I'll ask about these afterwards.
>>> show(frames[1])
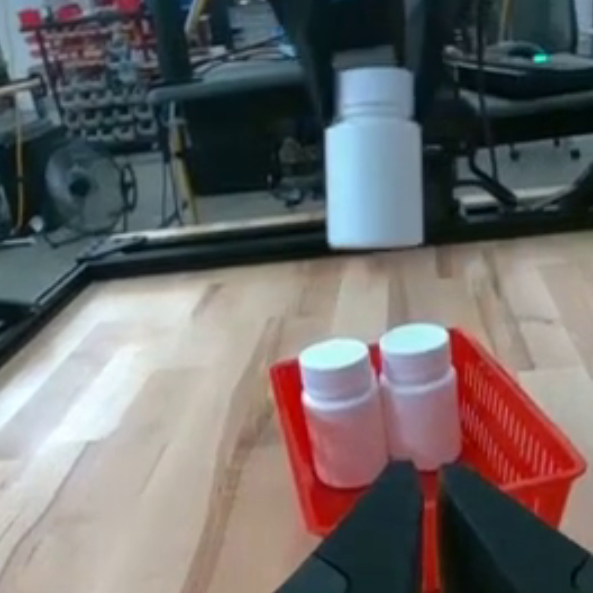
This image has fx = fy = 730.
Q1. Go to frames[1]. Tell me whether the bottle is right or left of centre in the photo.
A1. Right

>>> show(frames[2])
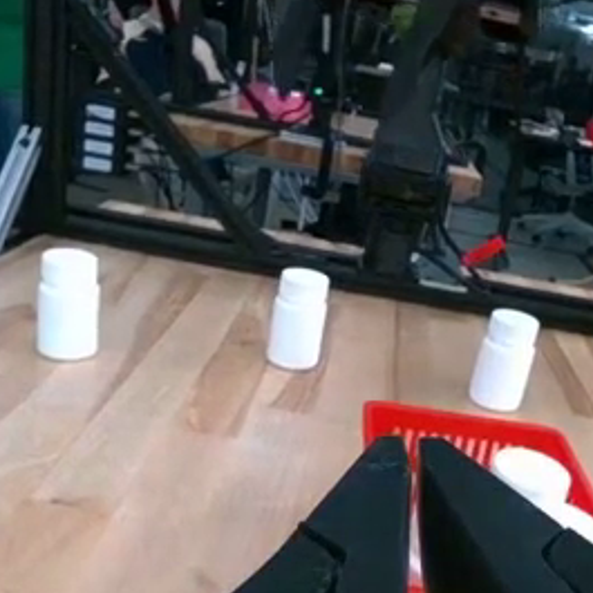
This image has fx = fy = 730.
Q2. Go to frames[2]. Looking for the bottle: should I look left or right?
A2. Left

